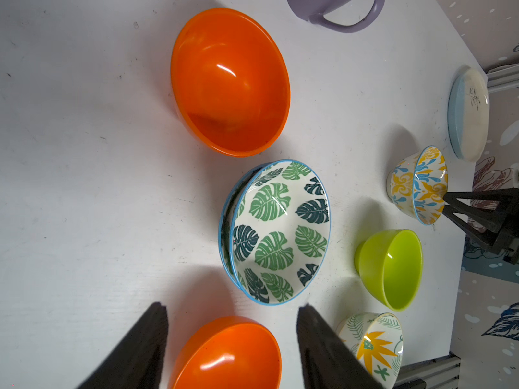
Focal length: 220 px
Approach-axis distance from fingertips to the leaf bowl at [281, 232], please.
13.6 centimeters

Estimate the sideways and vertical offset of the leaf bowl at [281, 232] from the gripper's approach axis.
Right by 5.2 centimeters, then down by 6.2 centimeters

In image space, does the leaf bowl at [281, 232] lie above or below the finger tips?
Above

